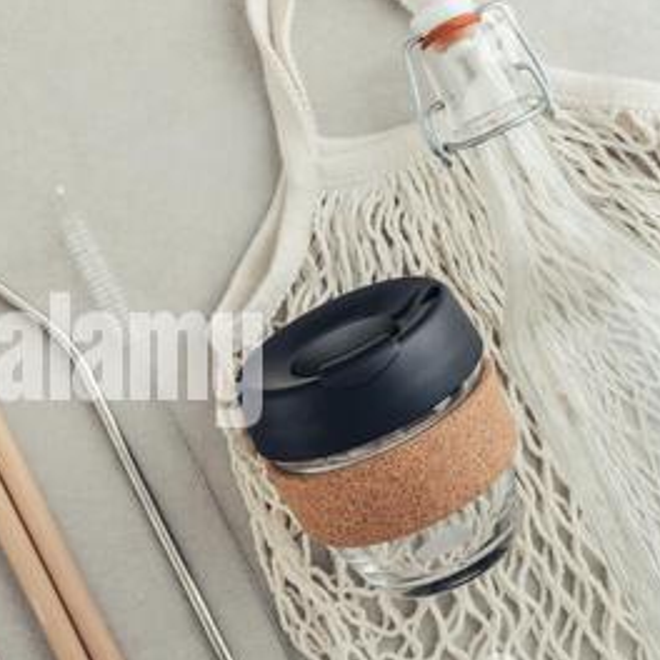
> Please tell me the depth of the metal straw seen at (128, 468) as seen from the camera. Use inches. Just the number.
28.7
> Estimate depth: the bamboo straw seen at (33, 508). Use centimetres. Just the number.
72.1
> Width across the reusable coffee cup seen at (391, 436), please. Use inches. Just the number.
3.4
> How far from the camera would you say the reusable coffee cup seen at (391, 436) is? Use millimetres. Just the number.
649
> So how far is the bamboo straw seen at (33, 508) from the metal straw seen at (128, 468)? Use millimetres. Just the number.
40
